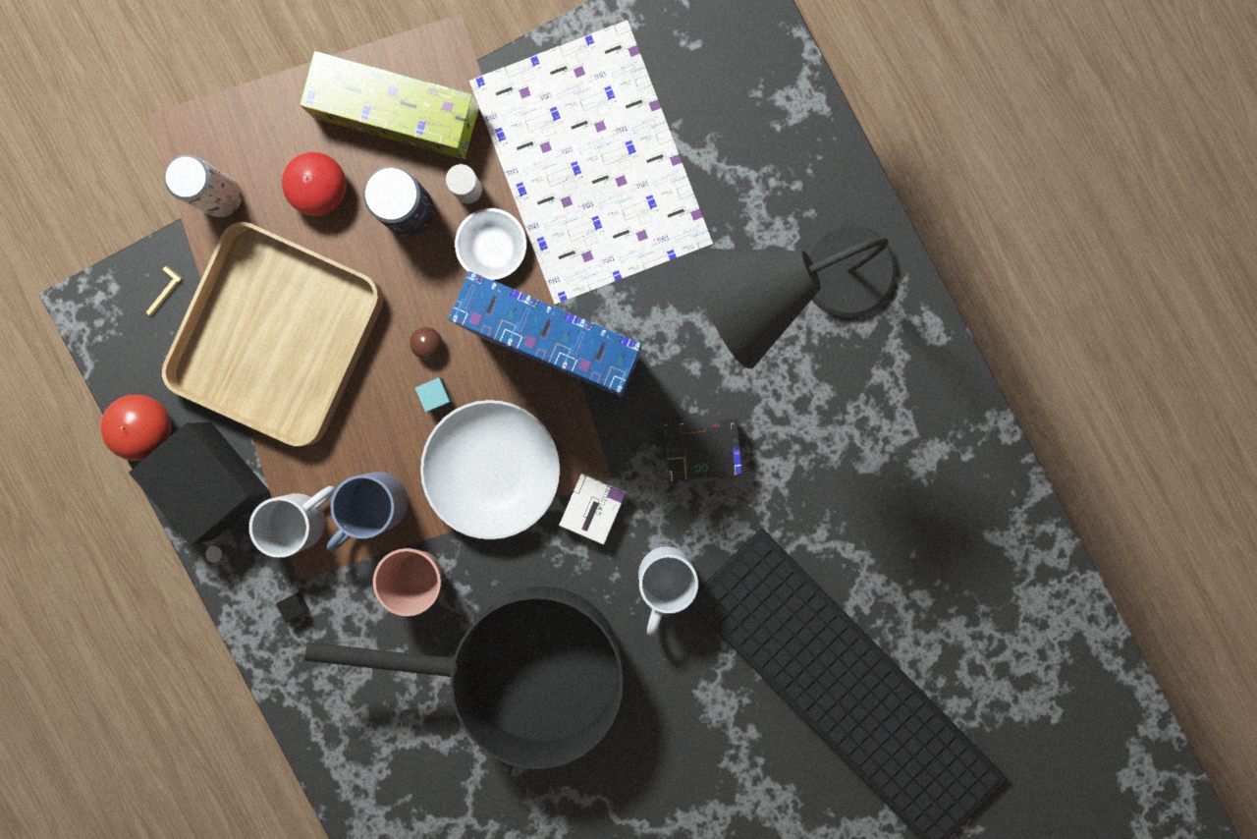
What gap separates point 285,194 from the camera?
1607 millimetres

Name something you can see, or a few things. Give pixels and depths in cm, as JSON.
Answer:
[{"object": "hex key", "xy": [166, 290], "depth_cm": 165.1}, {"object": "bowl", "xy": [490, 244], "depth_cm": 165.4}]

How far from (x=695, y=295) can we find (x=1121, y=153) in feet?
3.423

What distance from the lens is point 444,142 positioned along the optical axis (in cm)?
158.8

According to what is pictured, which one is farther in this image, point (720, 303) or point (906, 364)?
point (906, 364)

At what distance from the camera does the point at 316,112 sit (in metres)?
1.607

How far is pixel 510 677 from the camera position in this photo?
1.655 metres

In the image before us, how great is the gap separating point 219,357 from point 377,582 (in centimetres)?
35.2

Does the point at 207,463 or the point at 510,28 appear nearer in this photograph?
the point at 207,463

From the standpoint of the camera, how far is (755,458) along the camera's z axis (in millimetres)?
1658

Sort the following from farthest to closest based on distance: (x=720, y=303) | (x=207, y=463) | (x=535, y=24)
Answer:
(x=535, y=24) > (x=207, y=463) > (x=720, y=303)

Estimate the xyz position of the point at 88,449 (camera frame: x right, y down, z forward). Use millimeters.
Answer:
(-929, 52, 2299)

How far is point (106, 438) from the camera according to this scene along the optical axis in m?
1.594

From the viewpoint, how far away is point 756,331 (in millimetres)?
1238

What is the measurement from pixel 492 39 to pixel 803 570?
1154 mm

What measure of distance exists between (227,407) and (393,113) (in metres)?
0.416

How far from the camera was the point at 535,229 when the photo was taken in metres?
1.658

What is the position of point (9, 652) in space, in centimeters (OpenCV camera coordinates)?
(-106.7, 40.2, 229.9)
